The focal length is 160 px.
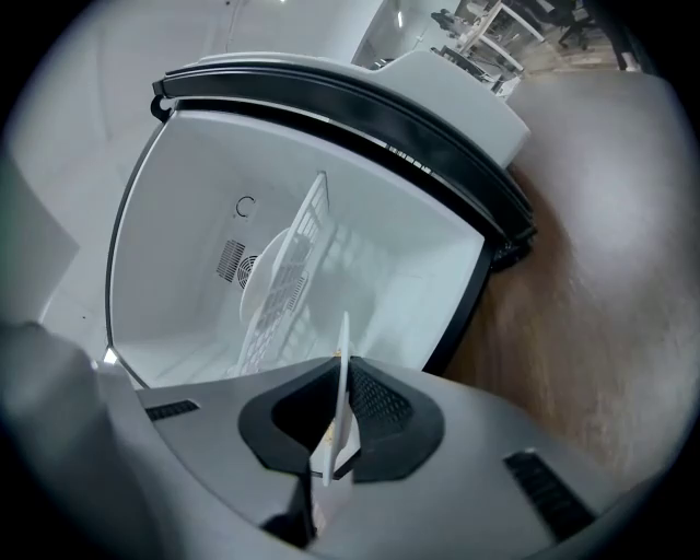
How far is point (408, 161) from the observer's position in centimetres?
11.8

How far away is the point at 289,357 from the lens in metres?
0.34

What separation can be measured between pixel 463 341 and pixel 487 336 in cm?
3.2

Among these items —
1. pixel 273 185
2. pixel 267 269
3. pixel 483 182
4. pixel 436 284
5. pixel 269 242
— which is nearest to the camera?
pixel 483 182

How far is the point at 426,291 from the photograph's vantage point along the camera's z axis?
19.5 centimetres

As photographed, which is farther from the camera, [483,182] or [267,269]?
[267,269]

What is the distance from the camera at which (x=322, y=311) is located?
0.34 meters

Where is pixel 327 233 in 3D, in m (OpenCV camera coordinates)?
(-0.046, -0.088, 0.324)

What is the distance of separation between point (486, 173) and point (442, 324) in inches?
5.57

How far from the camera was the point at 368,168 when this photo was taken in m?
0.13

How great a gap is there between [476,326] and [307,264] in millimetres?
302

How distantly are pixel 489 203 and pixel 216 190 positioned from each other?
1.382 feet

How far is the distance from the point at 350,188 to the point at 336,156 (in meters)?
0.04

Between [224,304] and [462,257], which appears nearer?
[462,257]

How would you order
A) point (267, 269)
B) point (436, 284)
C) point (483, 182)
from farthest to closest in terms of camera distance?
point (436, 284) > point (267, 269) > point (483, 182)

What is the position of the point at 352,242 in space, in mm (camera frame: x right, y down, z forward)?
(5, -71, 329)

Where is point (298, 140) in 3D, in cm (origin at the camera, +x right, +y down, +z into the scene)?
(-4.6, -12.1, 11.8)

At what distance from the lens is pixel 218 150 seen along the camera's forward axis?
174mm

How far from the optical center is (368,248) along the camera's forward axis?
0.33 metres

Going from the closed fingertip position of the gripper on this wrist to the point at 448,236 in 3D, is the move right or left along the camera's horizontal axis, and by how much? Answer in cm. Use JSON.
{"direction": "right", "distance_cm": 11.1}

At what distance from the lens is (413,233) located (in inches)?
7.47

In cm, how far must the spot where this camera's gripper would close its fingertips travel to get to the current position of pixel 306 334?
26.1

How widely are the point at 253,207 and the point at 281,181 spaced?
12.8 cm

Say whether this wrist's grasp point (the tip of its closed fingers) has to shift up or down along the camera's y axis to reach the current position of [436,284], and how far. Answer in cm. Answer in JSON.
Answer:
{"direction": "up", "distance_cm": 4.4}

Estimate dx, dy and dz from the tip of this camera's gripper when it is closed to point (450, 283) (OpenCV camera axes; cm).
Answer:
(11.4, -4.6, 5.5)

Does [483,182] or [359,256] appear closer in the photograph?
[483,182]

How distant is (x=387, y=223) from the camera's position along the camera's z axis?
8.10 inches
